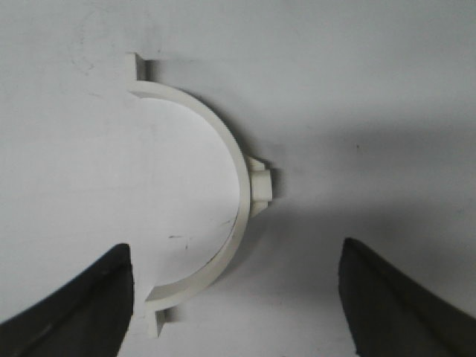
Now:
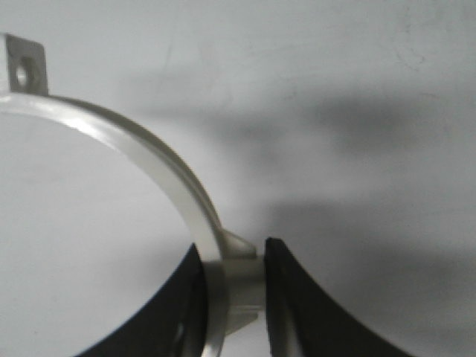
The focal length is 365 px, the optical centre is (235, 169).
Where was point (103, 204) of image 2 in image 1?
out of view
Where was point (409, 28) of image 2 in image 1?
[82, 40]
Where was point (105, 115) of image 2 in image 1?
out of view
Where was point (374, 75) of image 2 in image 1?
[53, 74]
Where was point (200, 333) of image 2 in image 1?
on the gripper
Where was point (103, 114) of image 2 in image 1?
out of view
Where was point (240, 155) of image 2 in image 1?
out of view
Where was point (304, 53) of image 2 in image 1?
[0, 52]
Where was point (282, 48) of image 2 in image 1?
out of view
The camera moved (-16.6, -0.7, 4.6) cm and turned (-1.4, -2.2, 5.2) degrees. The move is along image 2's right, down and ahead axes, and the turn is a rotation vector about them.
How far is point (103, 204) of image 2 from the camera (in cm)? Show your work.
In image 1: out of view, so can't triangulate
Depth ≈ 18.0 cm
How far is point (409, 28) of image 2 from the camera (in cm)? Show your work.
In image 1: (82, 40)
Lens distortion: small
With the camera's turn undone = (82, 40) rotated by (1.4, 2.2, -5.2) degrees = (86, 46)
Shift in x = 86 - 409 = -323 px
Pixels from centre = 86 - 235 = -149 px
Depth = (focal length × move right - pixels from centre × move ahead) / shift = (365 × (-16.6) - (-149) × 4.6) / (-323) = (-6059 - (-685.4)) / (-323) = -5373.6 / (-323) = 16.6 cm
